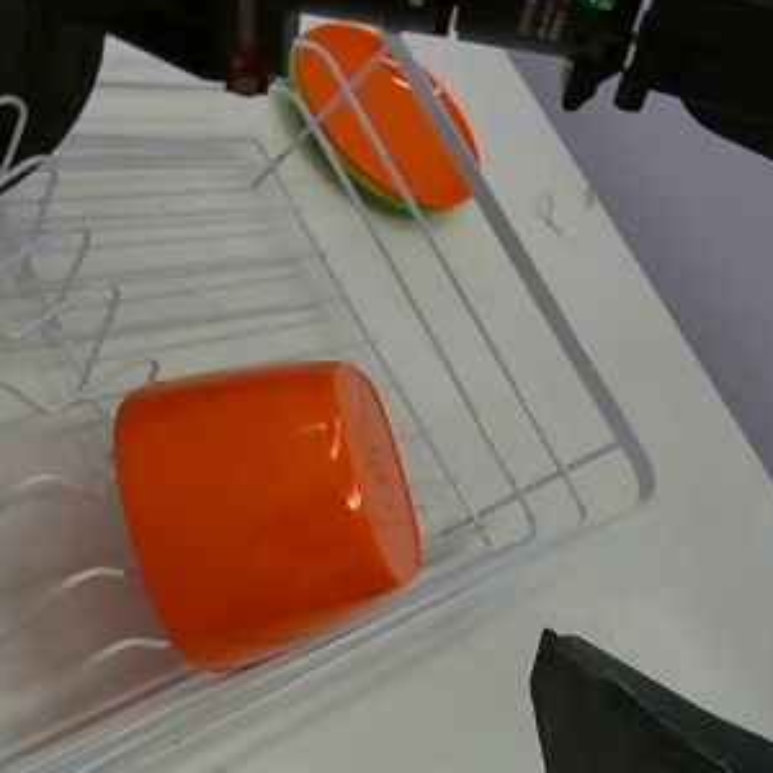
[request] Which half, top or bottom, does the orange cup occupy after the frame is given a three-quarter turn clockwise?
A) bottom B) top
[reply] A)
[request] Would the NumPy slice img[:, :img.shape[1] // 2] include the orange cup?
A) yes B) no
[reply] A)
